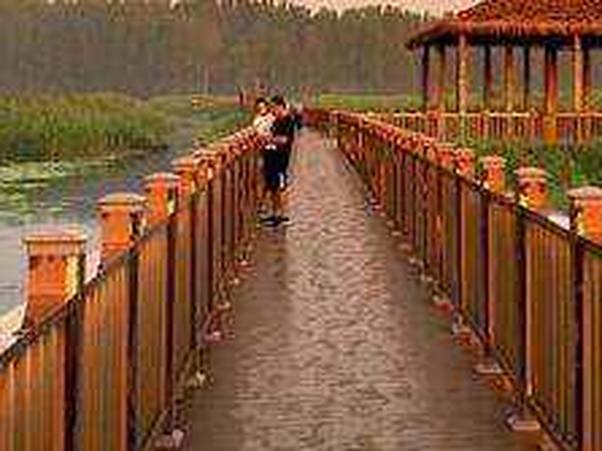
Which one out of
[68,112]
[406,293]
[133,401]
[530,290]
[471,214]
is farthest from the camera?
[68,112]

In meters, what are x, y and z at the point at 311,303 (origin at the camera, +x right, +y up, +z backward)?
(0.09, -0.60, -10.28)

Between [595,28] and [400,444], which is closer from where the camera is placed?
[400,444]

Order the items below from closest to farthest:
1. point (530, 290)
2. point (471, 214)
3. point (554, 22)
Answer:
1. point (530, 290)
2. point (471, 214)
3. point (554, 22)

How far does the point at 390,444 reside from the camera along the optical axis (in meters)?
6.11

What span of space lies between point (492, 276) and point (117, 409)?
10.7 ft

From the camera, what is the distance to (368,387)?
7.32 m

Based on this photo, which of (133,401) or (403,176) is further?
(403,176)

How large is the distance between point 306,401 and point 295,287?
4156 millimetres

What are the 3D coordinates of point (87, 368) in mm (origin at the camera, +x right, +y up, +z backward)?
(-596, -404, -3879)

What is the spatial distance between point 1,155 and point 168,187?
3032 cm

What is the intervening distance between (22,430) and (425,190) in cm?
875

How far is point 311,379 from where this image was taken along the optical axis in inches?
298

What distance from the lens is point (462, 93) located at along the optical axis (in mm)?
27839

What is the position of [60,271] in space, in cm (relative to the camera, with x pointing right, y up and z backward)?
(-61, -12, -355)

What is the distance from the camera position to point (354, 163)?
97.1 feet

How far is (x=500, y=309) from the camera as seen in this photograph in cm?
703

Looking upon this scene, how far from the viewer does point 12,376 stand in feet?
9.51

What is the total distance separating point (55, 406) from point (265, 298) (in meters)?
7.23

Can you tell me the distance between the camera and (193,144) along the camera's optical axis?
50384 mm

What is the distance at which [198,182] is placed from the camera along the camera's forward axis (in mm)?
8273

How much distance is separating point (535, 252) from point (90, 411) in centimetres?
254

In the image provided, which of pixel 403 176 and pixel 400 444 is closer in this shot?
pixel 400 444
